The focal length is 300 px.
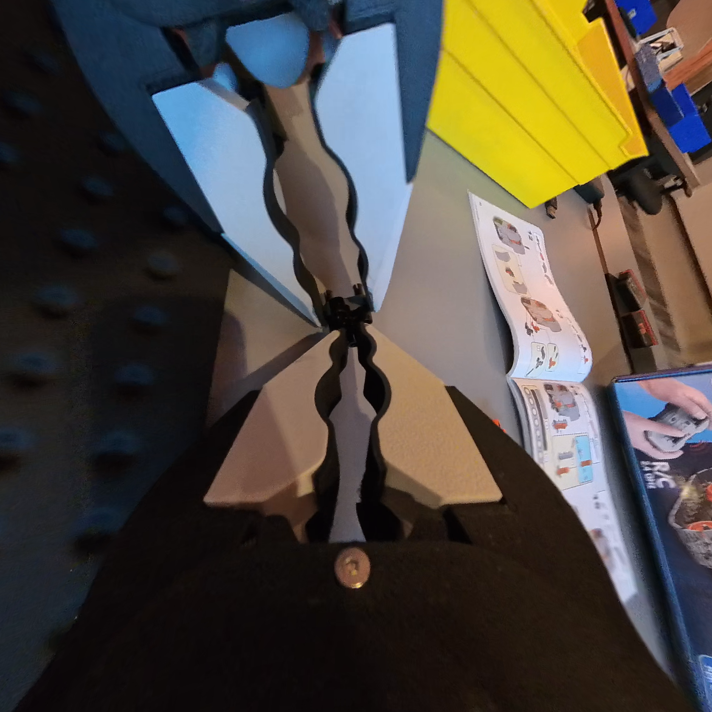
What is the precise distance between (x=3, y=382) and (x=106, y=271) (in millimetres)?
43

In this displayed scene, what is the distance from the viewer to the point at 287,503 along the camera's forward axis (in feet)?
0.217

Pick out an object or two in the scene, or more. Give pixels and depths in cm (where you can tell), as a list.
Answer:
- pin (351, 338)
- connector (347, 310): 15.2 cm

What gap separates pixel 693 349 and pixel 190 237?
552.2 centimetres

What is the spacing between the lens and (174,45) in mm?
80

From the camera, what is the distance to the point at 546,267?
1.115 feet

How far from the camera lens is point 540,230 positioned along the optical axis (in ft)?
1.171

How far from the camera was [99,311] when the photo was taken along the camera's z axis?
0.100 metres

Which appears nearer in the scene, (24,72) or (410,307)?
(24,72)

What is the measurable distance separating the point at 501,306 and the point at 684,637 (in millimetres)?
306

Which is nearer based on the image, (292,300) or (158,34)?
(158,34)

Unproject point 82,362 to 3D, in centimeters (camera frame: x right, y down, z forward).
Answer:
(-8.5, 0.2, 9.5)

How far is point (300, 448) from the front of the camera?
2.99 inches

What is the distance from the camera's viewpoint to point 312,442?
0.253ft

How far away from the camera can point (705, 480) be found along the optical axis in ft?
0.840

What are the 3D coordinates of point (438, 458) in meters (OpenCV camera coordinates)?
(0.020, 0.025, 0.073)

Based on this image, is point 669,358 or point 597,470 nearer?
point 597,470

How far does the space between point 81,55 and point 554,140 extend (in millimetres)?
340
